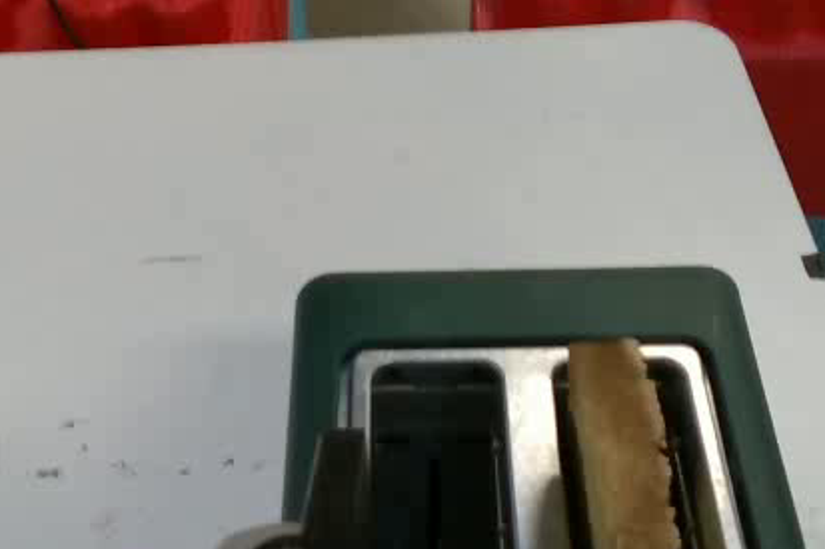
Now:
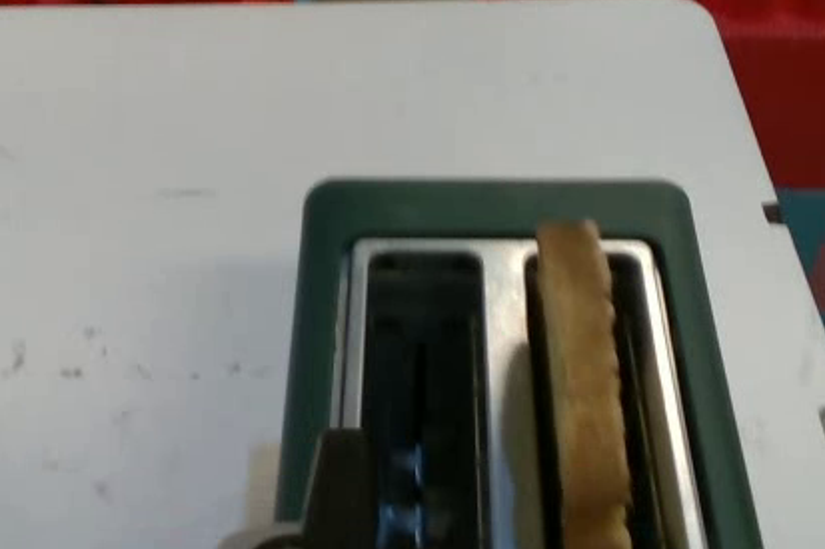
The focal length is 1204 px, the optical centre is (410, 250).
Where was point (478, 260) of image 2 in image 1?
[498, 372]
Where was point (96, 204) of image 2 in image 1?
[74, 273]
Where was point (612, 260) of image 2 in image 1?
[653, 369]
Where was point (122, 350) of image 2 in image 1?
[103, 441]
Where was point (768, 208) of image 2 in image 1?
[807, 259]
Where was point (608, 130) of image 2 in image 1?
[628, 175]
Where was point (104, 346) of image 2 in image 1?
[83, 437]
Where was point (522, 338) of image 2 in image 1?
[554, 471]
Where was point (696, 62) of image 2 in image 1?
[720, 96]
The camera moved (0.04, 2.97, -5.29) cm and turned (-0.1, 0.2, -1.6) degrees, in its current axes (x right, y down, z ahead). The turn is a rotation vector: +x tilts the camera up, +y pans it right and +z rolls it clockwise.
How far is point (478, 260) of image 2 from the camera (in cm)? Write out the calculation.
Match in image 1: (498, 372)
Lens distortion: small
Without the rotation = (498, 372) rotated by (0.1, -0.2, 1.6) degrees = (490, 372)
Shift in y = 372 - 260 = 112 px
Pixels from centre = 372 - 250 = 122 px
Depth = (focal length * move down - pixels from centre * move ahead) / shift = (1204 * 2.97 - 122 * (-5.29)) / 112 = (3575.88 - (-645.38)) / 112 = 4221.26 / 112 = 37.7 cm
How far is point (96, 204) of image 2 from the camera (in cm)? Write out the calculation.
Match in image 1: (74, 273)
Lens distortion: small
Without the rotation = (74, 273) rotated by (0.1, -0.2, 1.6) degrees = (69, 261)
Shift in y = 261 - 204 = 57 px
Pixels from centre = 261 - 250 = 11 px
Depth = (focal length * move down - pixels from centre * move ahead) / shift = (1204 * 2.97 - 11 * (-5.29)) / 57 = (3575.88 - (-58.19)) / 57 = 3634.07 / 57 = 63.8 cm
